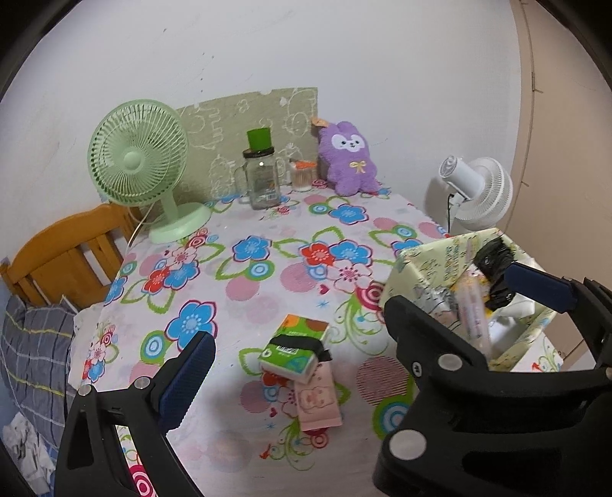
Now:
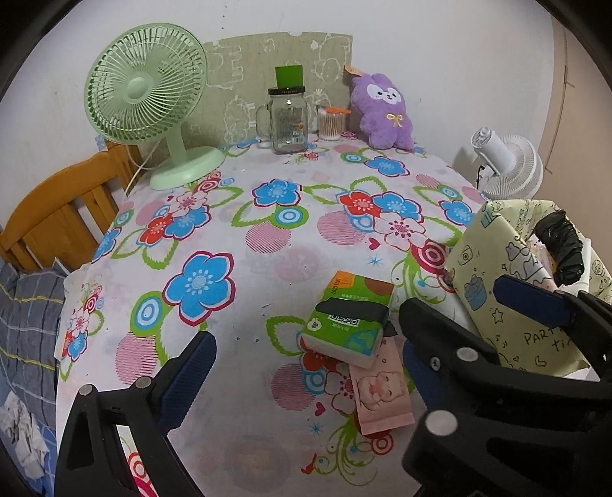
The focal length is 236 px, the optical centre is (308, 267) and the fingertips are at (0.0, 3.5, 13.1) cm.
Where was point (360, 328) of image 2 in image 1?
[297, 355]
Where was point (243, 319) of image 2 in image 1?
[222, 350]
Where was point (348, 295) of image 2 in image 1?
[293, 332]
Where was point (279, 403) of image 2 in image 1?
[245, 408]
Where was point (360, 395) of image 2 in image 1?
[300, 402]
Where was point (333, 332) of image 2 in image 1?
[278, 358]
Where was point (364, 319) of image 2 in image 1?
[301, 348]
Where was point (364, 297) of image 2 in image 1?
[303, 333]
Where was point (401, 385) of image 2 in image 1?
[331, 396]
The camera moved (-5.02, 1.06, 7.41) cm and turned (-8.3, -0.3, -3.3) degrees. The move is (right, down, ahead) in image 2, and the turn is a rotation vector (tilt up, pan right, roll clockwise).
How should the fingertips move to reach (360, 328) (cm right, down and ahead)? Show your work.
Same point in image 1: (297, 355)
Lens distortion: small
Corrected for the turn = (297, 355) rotated by (8.3, 0.3, 3.3) degrees = (295, 317)
Shift in x = 295 - 360 = -65 px
Pixels from centre = 295 - 308 = -13 px
Depth = (focal length × move right - pixels from centre × move ahead) / shift = (236 × (-5.02) - (-13) × 7.41) / (-65) = (-1184.72 - (-96.33)) / (-65) = -1088.39 / (-65) = 16.7 cm
Right of the camera ≈ 3.8 cm
Down from the camera ≈ 4.5 cm
From the fingertips = (right, down, depth) - fingertips = (3.8, 4.5, 16.7) - (0.0, 3.5, 13.1) = (3.8, 1.0, 3.6) cm
Is that point where the fingertips would close? no
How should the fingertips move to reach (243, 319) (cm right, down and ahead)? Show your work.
Same point in image 1: (222, 350)
Lens distortion: too large to triangulate
Depth ≈ 19.9 cm
Right of the camera ≈ -5.8 cm
Down from the camera ≈ 4.6 cm
From the fingertips = (right, down, depth) - fingertips = (-5.8, 4.6, 19.9) - (0.0, 3.5, 13.1) = (-5.8, 1.1, 6.8) cm
Is that point where the fingertips would close? no
